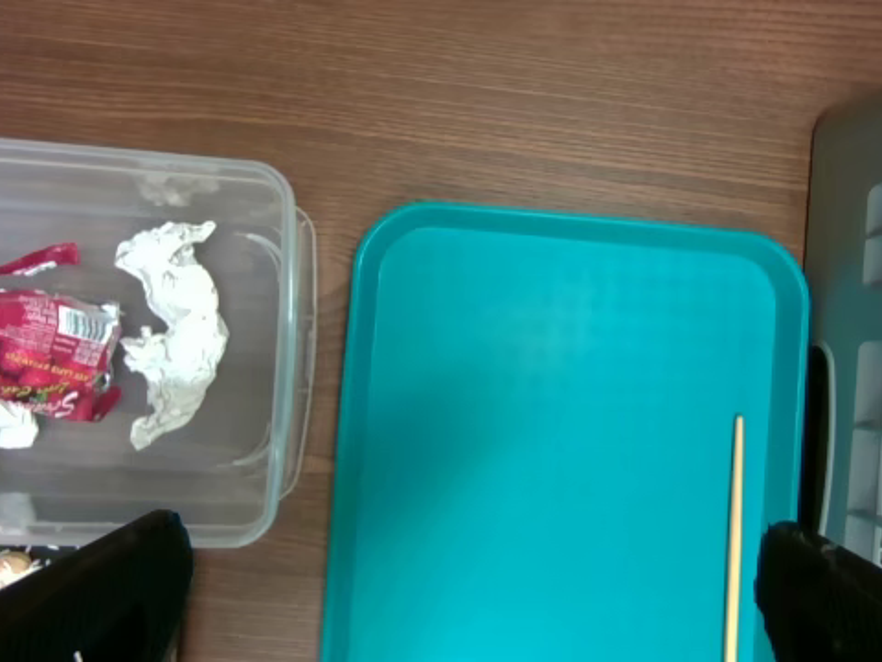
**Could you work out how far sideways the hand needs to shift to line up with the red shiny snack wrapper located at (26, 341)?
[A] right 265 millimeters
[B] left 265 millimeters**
[B]

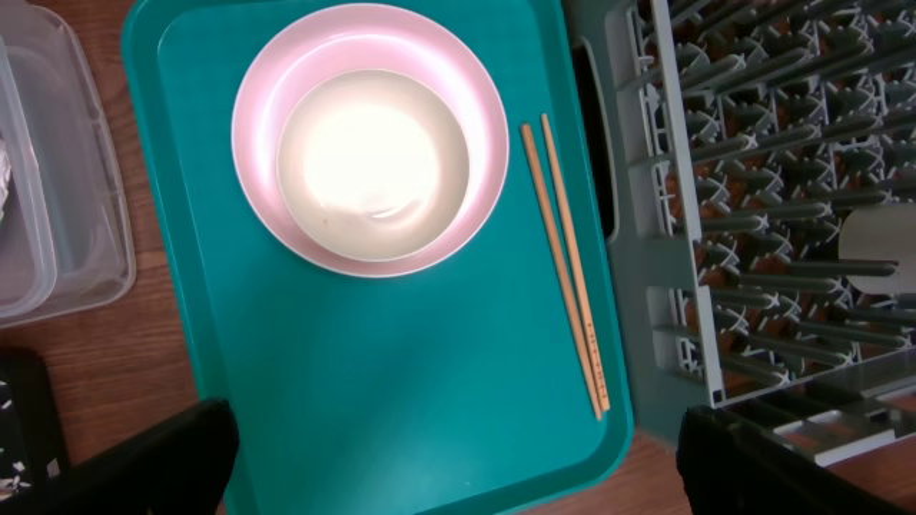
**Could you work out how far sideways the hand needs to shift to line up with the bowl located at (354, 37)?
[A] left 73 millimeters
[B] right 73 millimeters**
[A]

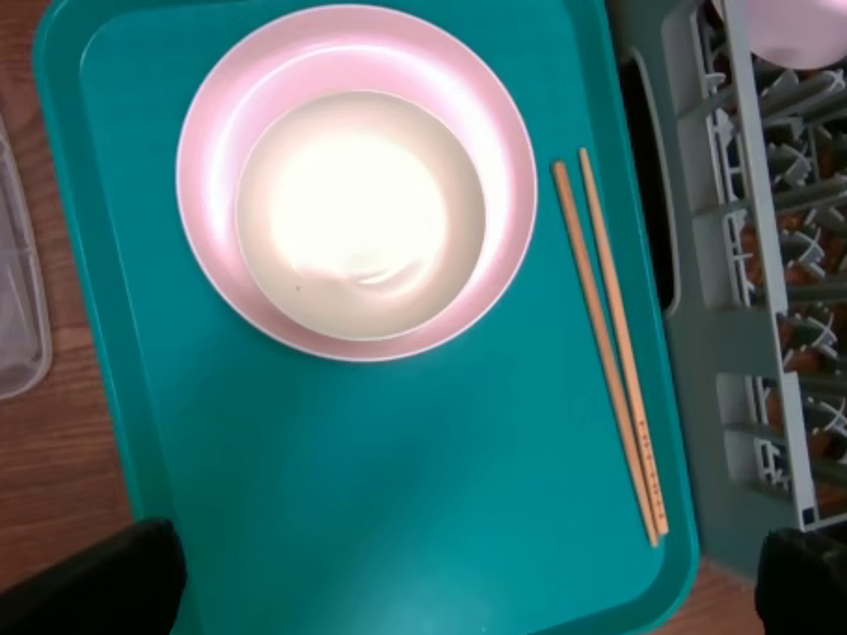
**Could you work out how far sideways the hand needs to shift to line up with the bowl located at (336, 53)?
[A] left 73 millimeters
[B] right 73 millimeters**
[A]

